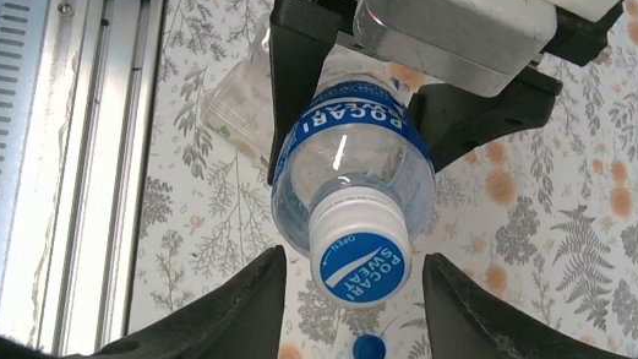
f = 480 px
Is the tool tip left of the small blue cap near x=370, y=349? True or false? true
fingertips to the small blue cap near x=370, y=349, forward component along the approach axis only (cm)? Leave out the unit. 11.0
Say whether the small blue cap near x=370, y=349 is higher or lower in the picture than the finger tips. lower
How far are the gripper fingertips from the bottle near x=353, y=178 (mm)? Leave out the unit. 27
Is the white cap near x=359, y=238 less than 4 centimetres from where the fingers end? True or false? true
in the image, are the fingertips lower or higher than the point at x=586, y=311 higher
